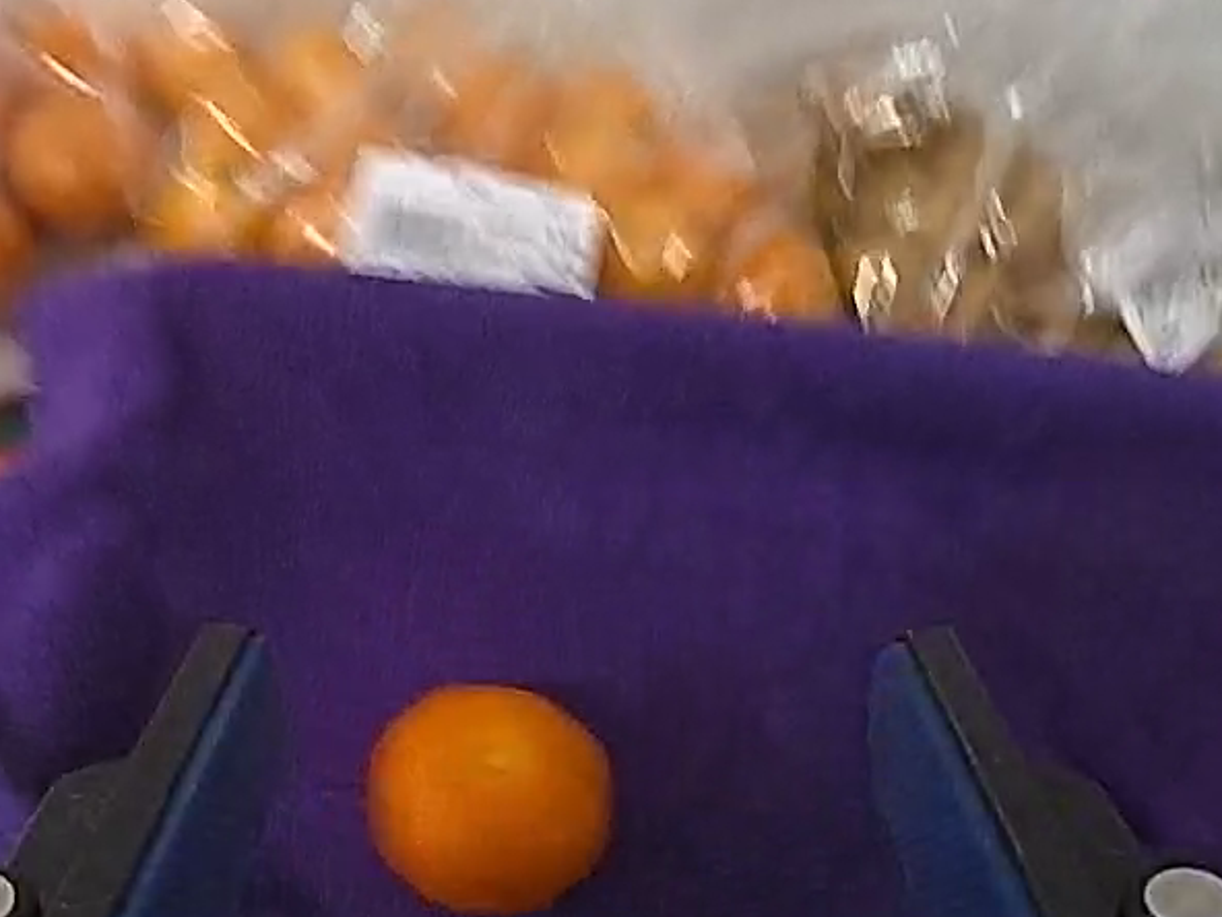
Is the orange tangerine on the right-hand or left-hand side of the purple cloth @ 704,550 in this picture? Left
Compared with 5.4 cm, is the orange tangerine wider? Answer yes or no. No
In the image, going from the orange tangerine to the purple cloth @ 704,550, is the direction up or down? Up
